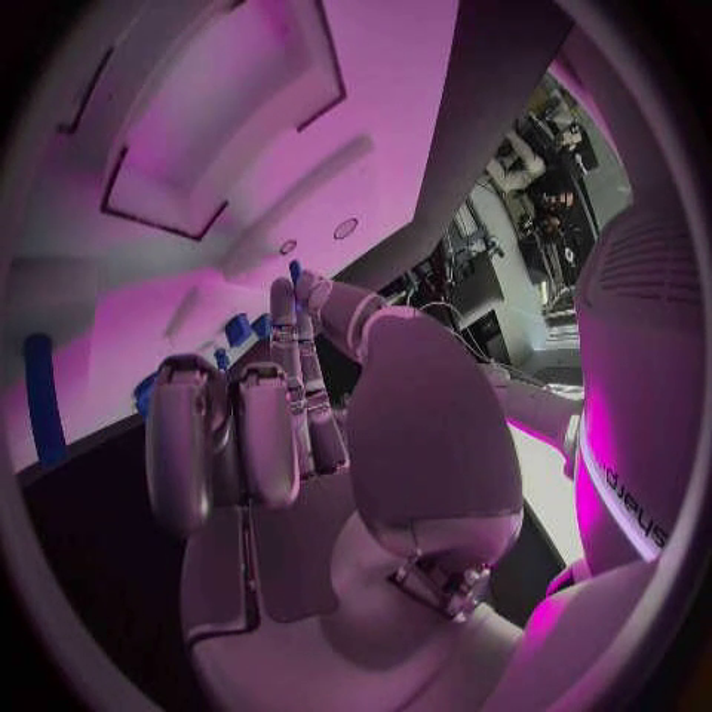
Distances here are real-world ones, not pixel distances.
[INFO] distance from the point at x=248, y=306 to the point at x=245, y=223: 8.9 centimeters
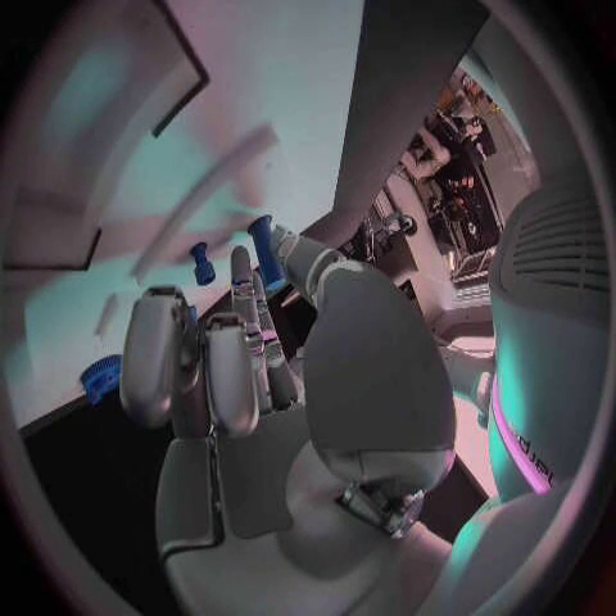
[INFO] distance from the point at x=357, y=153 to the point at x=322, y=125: 6.7 centimeters
